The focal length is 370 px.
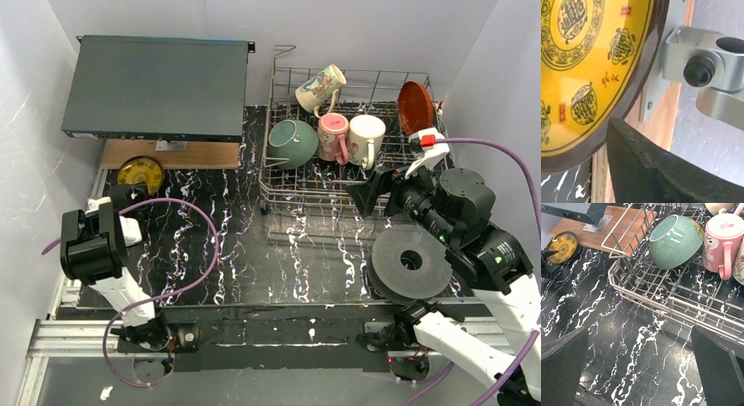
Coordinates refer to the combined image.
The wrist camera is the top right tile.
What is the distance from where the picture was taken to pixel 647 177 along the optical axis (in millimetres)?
94

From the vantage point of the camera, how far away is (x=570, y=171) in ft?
0.814

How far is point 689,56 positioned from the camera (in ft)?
1.041

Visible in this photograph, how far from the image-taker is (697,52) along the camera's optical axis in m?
0.315

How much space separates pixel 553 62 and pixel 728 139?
0.434 m

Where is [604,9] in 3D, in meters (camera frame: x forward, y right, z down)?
(0.186, -0.020, -0.047)

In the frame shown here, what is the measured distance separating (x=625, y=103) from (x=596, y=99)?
0.074ft

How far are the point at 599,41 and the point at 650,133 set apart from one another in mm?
198

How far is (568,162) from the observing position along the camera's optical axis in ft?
0.616

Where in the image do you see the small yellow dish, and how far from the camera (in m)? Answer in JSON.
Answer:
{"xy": [566, 19], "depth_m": 0.165}

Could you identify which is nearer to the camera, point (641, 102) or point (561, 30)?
point (561, 30)

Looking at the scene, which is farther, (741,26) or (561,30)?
(741,26)

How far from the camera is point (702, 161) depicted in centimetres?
59.6

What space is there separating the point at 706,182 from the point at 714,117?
0.254 m

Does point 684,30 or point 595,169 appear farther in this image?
point 684,30

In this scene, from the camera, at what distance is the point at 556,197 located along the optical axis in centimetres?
23.8

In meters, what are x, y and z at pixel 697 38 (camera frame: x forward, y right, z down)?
(0.328, 0.044, -0.054)

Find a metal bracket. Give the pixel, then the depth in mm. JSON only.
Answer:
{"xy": [706, 56], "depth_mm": 314}

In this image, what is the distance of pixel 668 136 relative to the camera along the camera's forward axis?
49.4cm
